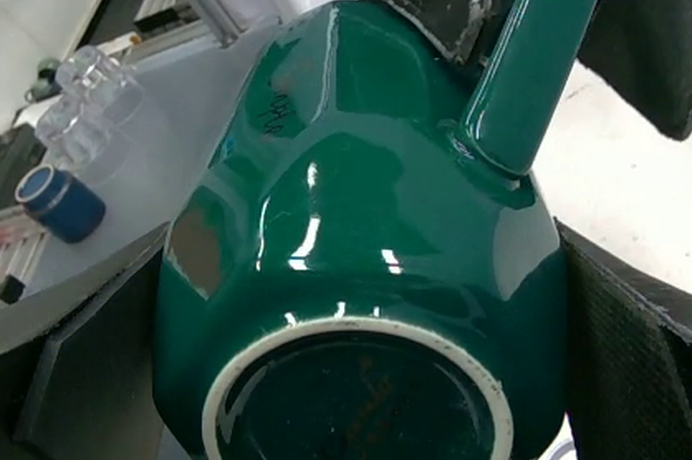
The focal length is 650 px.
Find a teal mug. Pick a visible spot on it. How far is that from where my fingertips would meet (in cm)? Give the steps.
Where the fingertips would meet: pixel (361, 212), depth ≈ 14.9 cm
Teal mug: pixel (360, 306), depth ≈ 9.0 cm
Ahead = object depth - fingertip depth = 9.0 - 14.9 = -5.9 cm
Right of the fingertips ≈ 0.0 cm
Down from the fingertips ≈ 0.6 cm
Total distance = √(ahead² + right² + down²) = √((-5.9)² + 0.0² + 0.6²) = 5.9 cm
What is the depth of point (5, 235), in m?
0.83
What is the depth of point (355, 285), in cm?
9.1
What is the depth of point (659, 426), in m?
0.08
